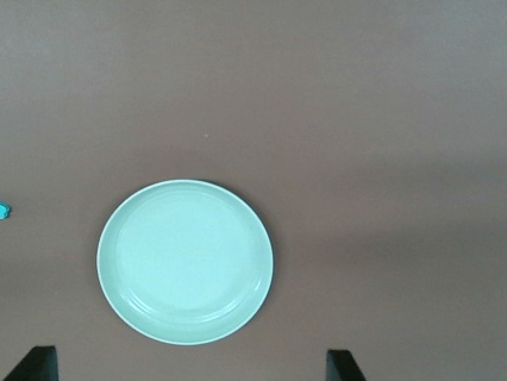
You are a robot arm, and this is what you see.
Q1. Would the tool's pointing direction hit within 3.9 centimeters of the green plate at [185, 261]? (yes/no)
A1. no

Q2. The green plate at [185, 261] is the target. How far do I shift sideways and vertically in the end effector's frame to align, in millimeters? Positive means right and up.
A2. -34, -64

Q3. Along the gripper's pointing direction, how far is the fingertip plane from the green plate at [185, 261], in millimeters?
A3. 370

